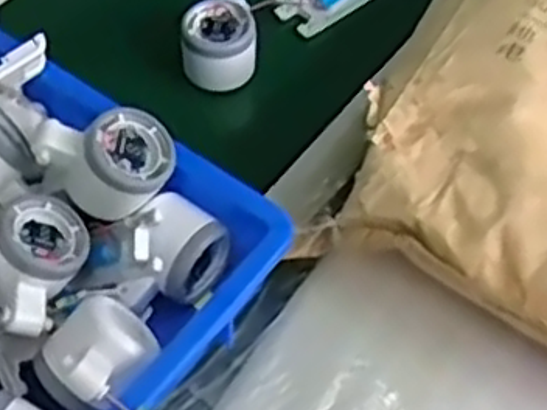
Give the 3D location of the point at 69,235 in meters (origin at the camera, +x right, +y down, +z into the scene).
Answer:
(-0.127, 0.019, 0.590)

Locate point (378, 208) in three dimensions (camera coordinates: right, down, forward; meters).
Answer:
(0.068, 0.002, 0.611)

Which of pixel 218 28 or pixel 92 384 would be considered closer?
pixel 92 384

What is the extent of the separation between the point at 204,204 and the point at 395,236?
12.7 centimetres

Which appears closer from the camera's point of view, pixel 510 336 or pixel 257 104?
pixel 510 336

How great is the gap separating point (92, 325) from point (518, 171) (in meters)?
0.282

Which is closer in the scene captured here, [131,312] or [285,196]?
[131,312]

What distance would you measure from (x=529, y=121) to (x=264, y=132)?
0.872 ft

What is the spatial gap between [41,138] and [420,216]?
243 millimetres

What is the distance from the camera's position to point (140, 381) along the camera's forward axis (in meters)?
0.554

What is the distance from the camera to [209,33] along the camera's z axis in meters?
0.732

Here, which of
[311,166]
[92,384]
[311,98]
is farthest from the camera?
[311,98]

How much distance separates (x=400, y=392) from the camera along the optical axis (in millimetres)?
594

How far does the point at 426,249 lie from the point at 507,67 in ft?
0.491

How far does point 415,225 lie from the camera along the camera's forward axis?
602 mm

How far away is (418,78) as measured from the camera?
65.2 centimetres

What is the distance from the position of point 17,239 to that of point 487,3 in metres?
0.391

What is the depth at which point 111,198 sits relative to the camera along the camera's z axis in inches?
23.63

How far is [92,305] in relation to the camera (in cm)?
56.1

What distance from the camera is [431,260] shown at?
60.4cm

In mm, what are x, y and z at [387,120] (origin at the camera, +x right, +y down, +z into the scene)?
(78, -58, 635)

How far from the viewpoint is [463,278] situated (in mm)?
598

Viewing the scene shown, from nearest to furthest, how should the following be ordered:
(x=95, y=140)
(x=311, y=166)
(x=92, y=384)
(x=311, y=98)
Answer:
1. (x=92, y=384)
2. (x=95, y=140)
3. (x=311, y=166)
4. (x=311, y=98)
